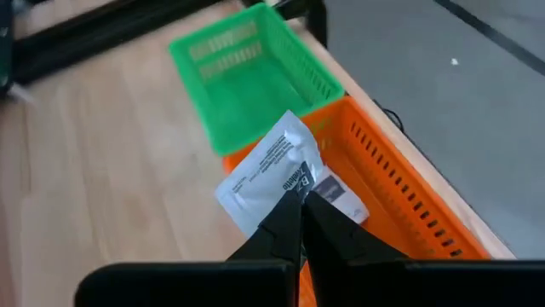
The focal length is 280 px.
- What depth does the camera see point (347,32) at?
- About 153.8 cm.
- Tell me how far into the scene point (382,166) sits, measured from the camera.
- Its depth is about 20.8 cm.
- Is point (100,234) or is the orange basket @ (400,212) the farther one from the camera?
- Point (100,234), I'd say.
